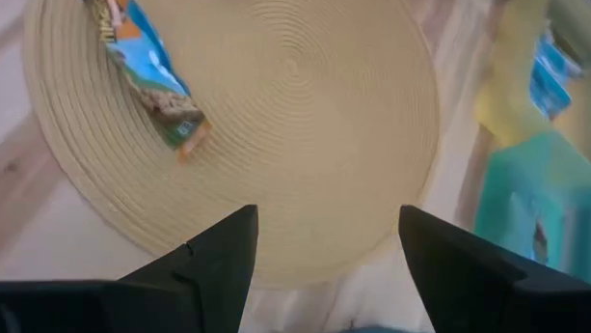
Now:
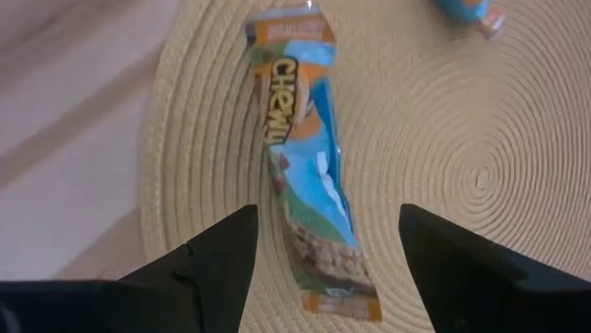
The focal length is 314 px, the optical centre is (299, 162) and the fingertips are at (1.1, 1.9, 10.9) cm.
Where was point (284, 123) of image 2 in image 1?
[109, 26]
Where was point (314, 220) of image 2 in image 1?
[154, 85]
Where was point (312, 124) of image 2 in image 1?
[132, 29]
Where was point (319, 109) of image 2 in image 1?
[133, 18]
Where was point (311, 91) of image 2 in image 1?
[120, 5]
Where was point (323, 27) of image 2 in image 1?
out of view
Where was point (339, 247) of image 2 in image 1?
[172, 94]
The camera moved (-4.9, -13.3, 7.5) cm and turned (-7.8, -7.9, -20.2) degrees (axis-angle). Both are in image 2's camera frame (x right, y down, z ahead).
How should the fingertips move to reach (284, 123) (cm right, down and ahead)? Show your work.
In image 1: (109, 26)
Lens distortion: small
With the camera's turn undone = (109, 26) rotated by (7.8, 7.9, 20.2) degrees = (216, -70)
Shift in y = -70 - 123 = -193 px
Pixels from centre = -70 - 162 = -232 px
Depth = (focal length * move down - pixels from centre * move ahead) / shift = (314 * (-13.3) - (-232) * 7.5) / (-193) = (-4176.2 - (-1740)) / (-193) = -2436.2 / (-193) = 12.6 cm
Right of the camera = (x - centre x) * depth / focal length = (284 - 299) * 12.6 / 314 = -0.6 cm
Down from the camera = (y - centre y) * depth / focal length = (123 - 162) * 12.6 / 314 = -1.6 cm
From the fingertips = (right, down, depth) - fingertips = (-0.6, -1.6, 12.6) - (1.1, 1.9, 10.9) = (-1.7, -3.5, 1.7) cm
Between the fingers? no
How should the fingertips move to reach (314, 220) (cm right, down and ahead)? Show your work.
In image 1: (154, 85)
Lens distortion: small
With the camera's turn undone = (154, 85) rotated by (7.8, 7.9, 20.2) degrees = (239, 4)
Shift in y = 4 - 220 = -216 px
Pixels from centre = 4 - 162 = -158 px
Depth = (focal length * move down - pixels from centre * move ahead) / shift = (314 * (-13.3) - (-158) * 7.5) / (-216) = (-4176.2 - (-1185)) / (-216) = -2991.2 / (-216) = 13.8 cm
Right of the camera = (x - centre x) * depth / focal length = (314 - 299) * 13.8 / 314 = 0.7 cm
Down from the camera = (y - centre y) * depth / focal length = (220 - 162) * 13.8 / 314 = 2.5 cm
From the fingertips = (right, down, depth) - fingertips = (0.7, 2.5, 13.8) - (1.1, 1.9, 10.9) = (-0.4, 0.6, 2.9) cm
Between the fingers? no
